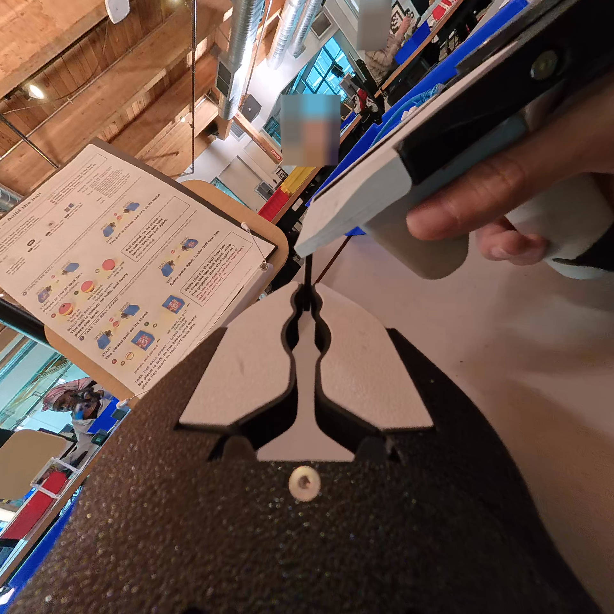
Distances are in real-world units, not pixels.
what is distance between the spot at (421,401) and the spot at (571,231)
Tell me briefly.
Answer:
approx 0.12 m
Tell me how far into the scene the spot at (571,231) sits, measured from the camera. Tell me briefly.
Answer:
I'd say 0.12 m.
What is the distance between the camera and the spot at (17,377)? Tell me briefly.
Answer:
The spot at (17,377) sits about 4.50 m away.
How far back from the lens is the spot at (50,116)? Tell me briefly.
Answer:
The camera is 3.19 m from the spot at (50,116).
How far does the spot at (421,401) lie from the point of view of this shot? Tell me briefly.
Answer:
The camera is 0.07 m from the spot at (421,401).
Say how far the spot at (66,81) is from the spot at (50,116). Tell me briefly.
Answer:
Roughly 0.47 m in a straight line.
